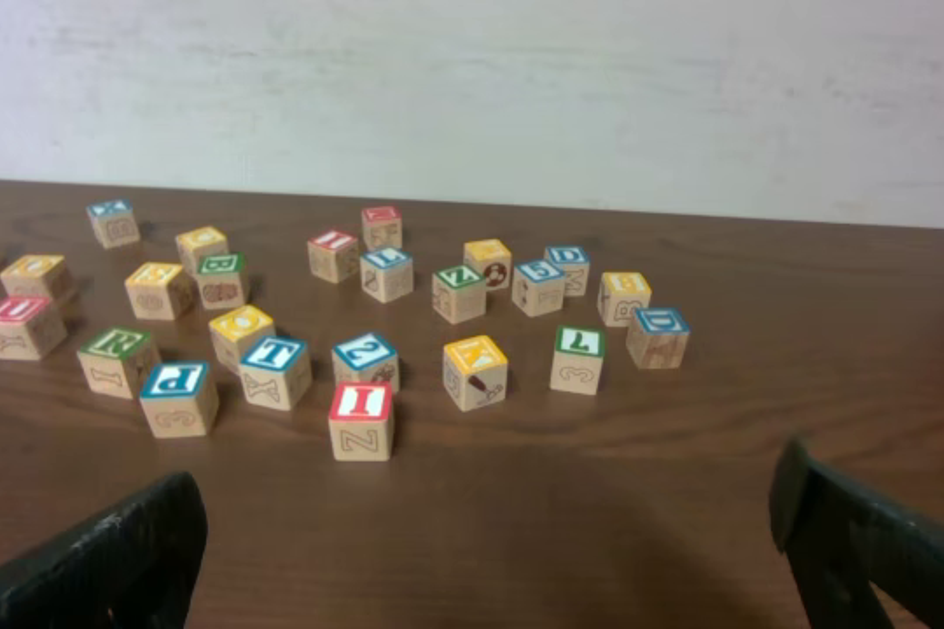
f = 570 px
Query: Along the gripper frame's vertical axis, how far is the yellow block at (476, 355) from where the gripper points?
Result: down: 92 mm
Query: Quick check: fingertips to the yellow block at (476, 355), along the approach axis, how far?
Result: 223 mm
